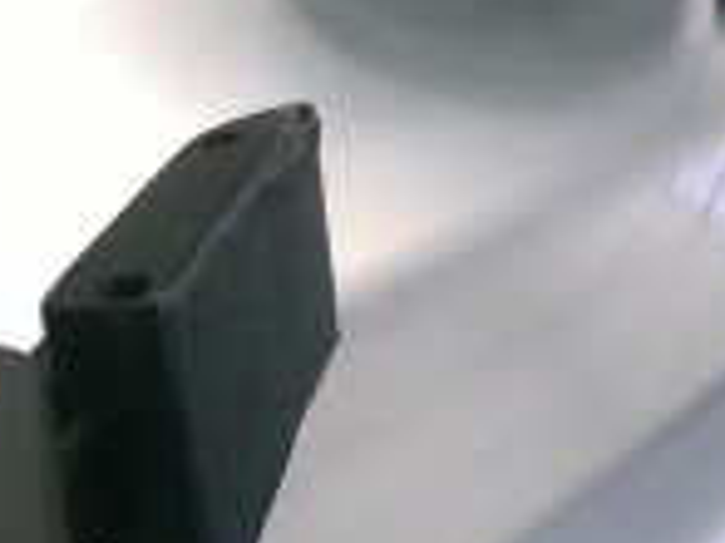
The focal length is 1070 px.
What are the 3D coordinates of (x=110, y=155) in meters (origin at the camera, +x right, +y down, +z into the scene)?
(-0.047, -0.023, 0.219)

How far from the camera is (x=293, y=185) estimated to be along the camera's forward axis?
0.102 meters

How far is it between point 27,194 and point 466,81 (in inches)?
3.79

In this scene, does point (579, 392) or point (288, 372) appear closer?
point (288, 372)

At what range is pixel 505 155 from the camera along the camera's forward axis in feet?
0.763

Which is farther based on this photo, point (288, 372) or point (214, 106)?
point (214, 106)

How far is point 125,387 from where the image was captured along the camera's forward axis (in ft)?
0.264

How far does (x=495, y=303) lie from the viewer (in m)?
0.452

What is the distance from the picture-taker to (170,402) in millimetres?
80

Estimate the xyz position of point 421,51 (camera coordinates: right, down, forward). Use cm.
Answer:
(1.4, -5.0, 24.2)

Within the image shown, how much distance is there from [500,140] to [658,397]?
0.744 ft

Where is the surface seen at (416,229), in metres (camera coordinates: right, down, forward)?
(0.012, -0.008, 0.215)

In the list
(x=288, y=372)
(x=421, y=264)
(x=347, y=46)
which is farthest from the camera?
(x=347, y=46)

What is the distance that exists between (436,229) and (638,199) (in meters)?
0.317

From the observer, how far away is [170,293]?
78mm

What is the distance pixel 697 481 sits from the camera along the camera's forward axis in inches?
16.43

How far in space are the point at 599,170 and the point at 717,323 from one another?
0.819 ft

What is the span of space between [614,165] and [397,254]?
62 mm

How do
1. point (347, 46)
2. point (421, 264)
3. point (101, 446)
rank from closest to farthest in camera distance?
1. point (101, 446)
2. point (421, 264)
3. point (347, 46)

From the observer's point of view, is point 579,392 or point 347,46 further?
point 579,392

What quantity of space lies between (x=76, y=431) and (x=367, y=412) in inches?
13.03

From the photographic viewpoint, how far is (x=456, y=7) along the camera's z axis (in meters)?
0.226

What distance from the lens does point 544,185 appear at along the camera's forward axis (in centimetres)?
23.0
